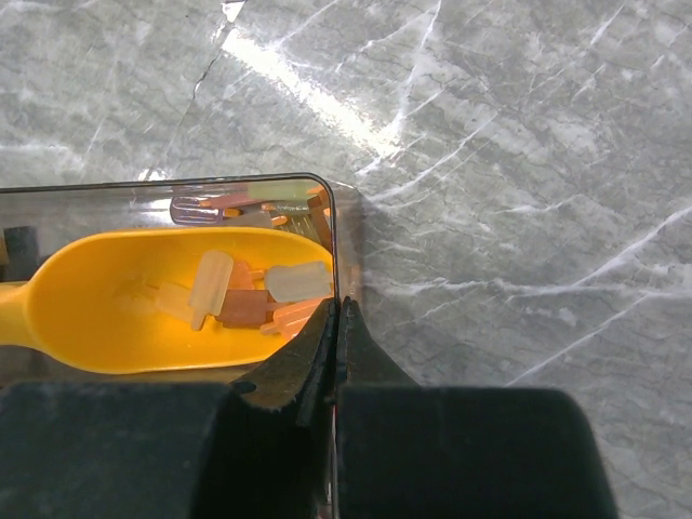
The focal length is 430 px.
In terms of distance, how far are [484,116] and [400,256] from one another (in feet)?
0.23

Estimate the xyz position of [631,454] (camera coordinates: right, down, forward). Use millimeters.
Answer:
(120, 86, 182)

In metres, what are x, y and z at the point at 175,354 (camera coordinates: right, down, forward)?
(-0.077, 0.042, 0.182)

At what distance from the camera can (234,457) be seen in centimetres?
3.7

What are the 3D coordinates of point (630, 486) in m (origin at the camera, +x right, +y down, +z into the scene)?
(0.121, 0.100, 0.184)

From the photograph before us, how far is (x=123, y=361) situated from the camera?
17.6cm

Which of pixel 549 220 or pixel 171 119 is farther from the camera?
pixel 171 119

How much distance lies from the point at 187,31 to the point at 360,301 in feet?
0.49

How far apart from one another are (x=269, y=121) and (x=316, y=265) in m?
0.07

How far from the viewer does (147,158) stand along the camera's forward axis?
0.692 ft

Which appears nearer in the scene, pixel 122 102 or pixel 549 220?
pixel 549 220

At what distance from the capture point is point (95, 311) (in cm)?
17.6

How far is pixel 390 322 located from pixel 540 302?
6.6cm

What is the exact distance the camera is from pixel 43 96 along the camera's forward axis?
0.22 metres

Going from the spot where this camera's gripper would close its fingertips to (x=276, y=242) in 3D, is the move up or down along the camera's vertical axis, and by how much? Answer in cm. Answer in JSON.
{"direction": "up", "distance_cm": 2.5}

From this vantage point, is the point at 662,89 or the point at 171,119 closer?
the point at 662,89

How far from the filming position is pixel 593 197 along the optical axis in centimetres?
17.4

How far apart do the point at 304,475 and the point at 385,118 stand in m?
0.16

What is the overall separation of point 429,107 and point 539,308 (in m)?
0.10

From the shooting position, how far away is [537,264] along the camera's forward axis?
18.1 centimetres

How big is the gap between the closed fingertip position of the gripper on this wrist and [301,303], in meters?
0.04

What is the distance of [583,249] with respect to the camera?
0.18 meters

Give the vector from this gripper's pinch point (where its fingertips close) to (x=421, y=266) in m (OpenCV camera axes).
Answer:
(0.035, -0.014, 0.042)

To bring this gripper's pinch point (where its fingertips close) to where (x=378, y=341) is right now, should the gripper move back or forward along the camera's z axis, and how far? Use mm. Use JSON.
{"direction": "forward", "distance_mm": 49}

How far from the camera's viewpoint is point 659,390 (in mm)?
177
